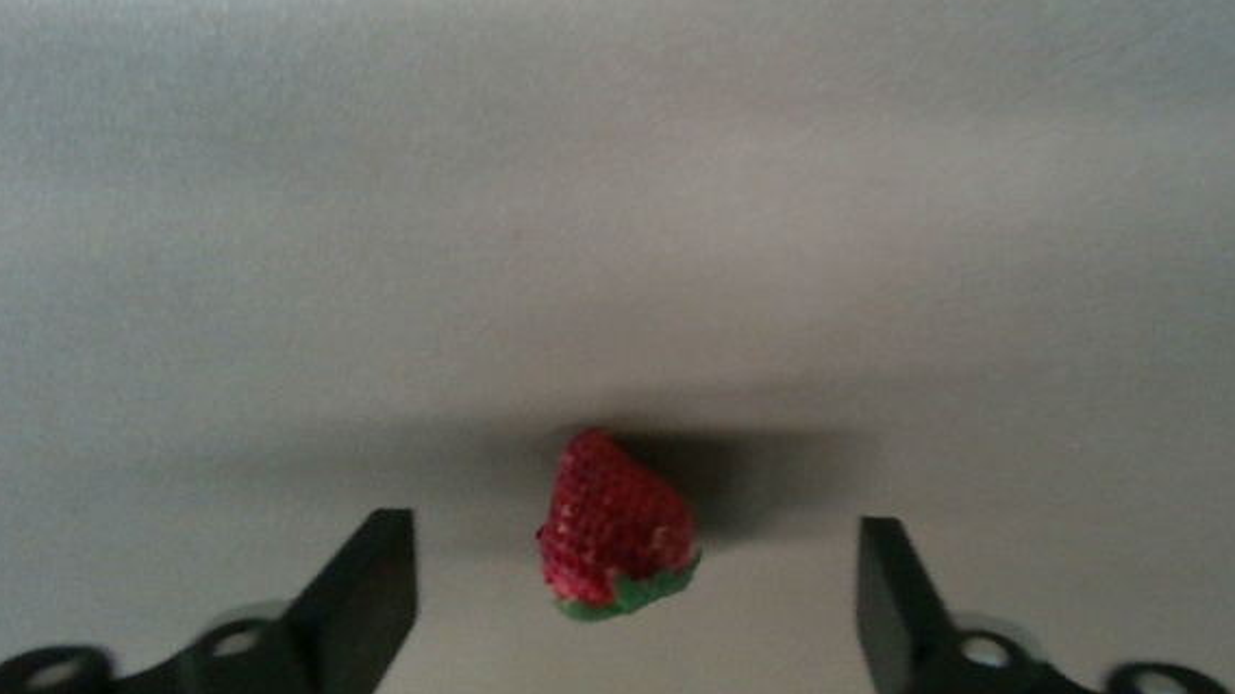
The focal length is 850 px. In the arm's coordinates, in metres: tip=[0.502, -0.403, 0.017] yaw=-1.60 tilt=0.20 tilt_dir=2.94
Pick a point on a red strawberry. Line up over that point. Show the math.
Red strawberry: pixel (618, 531)
Spot straight below the gripper: (636, 571)
Error right in the picture ≈ -0.002 m
Error up in the picture ≈ 0.010 m
Picture right, in the arm's axes = (cos(yaw), sin(yaw)) = (cos(-1.60), sin(-1.60)) = (-0.029, -1.000)
Picture up, in the arm's axes = (-sin(yaw), cos(yaw)) = (1.000, -0.029)
Move = error right · picture right + error up · picture up = -0.002 · (-0.029, -1.000) + 0.010 · (1.000, -0.029) = (0.010, 0.002) m
Goal = tip + move = (0.502, -0.403) + (0.010, 0.002) = (0.512, -0.401) m
Distance to move = √(0.010² + 0.002²) = 0.010 m
Lined up to begin with (within 0.02 m)? 0.010 < 0.02, so yes
